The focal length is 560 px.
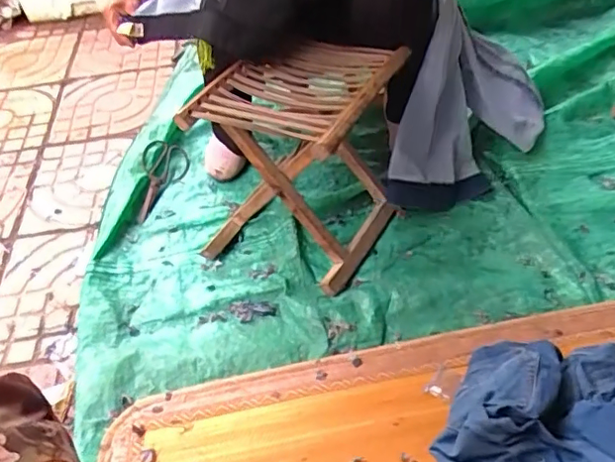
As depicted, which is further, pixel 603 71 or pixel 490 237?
pixel 603 71

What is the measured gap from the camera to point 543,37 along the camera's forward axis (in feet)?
5.06

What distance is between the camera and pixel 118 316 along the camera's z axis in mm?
954

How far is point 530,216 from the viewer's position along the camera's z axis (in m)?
1.02

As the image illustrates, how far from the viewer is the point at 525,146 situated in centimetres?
114.4

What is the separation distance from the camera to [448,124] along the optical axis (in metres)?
1.11

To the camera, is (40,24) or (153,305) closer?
(153,305)

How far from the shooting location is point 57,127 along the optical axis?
144.4 cm

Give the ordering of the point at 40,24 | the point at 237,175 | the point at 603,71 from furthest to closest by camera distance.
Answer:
the point at 40,24
the point at 603,71
the point at 237,175

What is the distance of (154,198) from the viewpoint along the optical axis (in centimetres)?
118.8

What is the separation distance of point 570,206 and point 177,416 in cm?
77.1

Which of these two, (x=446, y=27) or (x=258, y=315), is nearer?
(x=258, y=315)

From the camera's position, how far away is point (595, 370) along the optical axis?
73.9 centimetres

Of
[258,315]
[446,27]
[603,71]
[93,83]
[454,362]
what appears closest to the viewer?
[454,362]

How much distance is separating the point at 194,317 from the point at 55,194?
0.53 m

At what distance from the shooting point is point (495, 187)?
1094 mm

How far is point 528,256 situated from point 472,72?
40.3cm

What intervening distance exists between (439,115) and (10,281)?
889 millimetres

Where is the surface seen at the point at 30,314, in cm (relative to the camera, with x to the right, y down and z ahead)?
(-49.2, 14.8, 98.5)

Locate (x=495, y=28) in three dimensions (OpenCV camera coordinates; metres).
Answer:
(0.542, -0.583, 1.602)

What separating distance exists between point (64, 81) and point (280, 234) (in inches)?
39.28

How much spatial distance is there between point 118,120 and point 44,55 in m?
0.62

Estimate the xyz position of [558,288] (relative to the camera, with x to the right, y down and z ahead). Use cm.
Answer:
(40.7, 9.4, 90.3)
